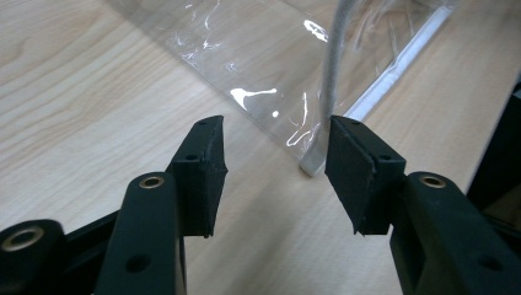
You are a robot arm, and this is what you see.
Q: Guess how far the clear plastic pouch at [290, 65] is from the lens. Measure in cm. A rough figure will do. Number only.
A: 18
